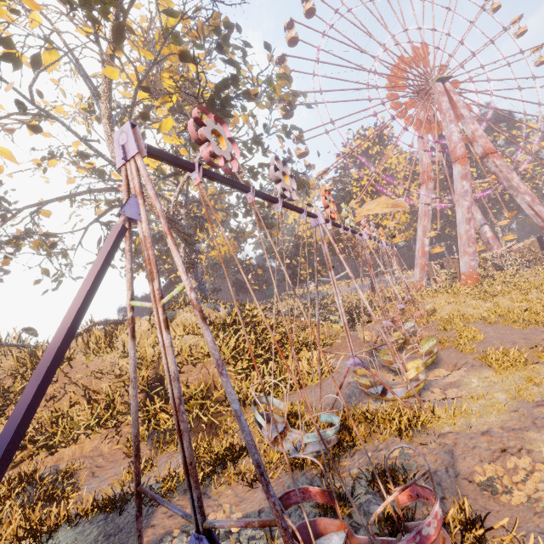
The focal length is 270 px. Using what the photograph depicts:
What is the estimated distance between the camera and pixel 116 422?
412 inches

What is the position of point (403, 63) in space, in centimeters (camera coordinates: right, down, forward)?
(1795, -2853, 3719)

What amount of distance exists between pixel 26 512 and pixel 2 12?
44.1ft

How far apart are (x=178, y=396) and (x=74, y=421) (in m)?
10.8

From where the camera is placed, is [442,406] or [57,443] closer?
[442,406]

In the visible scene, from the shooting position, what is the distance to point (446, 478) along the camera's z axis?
5199mm

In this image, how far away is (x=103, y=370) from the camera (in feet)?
40.9

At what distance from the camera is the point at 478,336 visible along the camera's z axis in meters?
12.6

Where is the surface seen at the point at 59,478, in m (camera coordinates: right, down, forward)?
(-6.53, 6.34, 8.34)

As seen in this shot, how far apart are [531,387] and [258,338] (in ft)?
33.8

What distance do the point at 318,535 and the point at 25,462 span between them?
11677 mm

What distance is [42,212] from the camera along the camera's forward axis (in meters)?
14.9

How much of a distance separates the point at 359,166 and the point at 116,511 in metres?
72.5

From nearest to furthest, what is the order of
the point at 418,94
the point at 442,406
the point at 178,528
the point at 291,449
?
1. the point at 178,528
2. the point at 291,449
3. the point at 442,406
4. the point at 418,94

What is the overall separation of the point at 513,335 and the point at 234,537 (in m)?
13.5

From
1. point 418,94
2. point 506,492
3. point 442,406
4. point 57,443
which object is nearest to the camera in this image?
point 506,492

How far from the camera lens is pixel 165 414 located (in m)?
10.2

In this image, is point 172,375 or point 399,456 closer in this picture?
point 172,375

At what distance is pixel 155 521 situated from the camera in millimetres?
5629

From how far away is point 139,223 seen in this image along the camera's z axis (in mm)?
3088

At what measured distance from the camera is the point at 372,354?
53.0 feet

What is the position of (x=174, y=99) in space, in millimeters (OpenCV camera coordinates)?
(-5264, -9309, 14711)

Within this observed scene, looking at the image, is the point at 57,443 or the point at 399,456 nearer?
the point at 399,456
